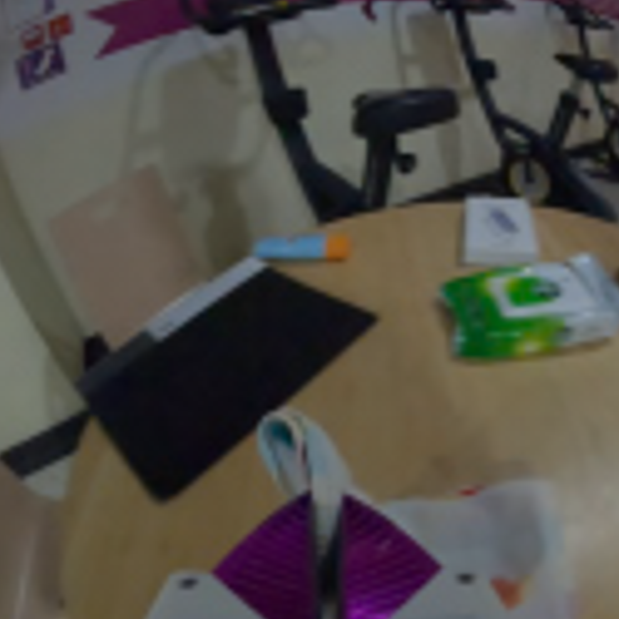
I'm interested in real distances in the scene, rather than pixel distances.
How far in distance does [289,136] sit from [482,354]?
1258 mm

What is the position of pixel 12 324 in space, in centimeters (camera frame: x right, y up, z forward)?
(-102.0, -3.4, 122.7)

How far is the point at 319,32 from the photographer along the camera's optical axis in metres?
1.742

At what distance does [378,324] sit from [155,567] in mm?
358

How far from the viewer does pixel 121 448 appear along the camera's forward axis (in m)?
0.414

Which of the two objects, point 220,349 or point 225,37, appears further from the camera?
point 225,37

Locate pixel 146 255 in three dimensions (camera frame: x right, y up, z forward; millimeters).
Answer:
(-495, 169, 1246)

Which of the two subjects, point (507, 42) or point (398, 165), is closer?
point (398, 165)

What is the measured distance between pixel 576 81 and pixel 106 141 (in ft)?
6.648

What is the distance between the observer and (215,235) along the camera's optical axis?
2020 millimetres

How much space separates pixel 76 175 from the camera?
1.571m

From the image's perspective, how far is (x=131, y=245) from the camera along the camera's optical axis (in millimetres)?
1199

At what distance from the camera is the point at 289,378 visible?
45.9 cm

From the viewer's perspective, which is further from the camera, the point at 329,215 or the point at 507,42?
the point at 507,42

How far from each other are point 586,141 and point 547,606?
3.877 metres

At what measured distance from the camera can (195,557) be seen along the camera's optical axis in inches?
12.23

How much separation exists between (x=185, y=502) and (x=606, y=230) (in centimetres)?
72.2

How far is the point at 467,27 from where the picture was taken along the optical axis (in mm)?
1714

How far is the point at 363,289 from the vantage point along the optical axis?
1.878ft

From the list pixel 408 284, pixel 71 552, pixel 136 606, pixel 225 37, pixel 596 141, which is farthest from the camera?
pixel 596 141

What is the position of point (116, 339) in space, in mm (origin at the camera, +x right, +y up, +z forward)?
(-590, -83, 1230)

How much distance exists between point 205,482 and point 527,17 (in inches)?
126.36

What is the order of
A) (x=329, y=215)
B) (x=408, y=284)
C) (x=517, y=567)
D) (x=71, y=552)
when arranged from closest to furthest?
(x=517, y=567) < (x=71, y=552) < (x=408, y=284) < (x=329, y=215)
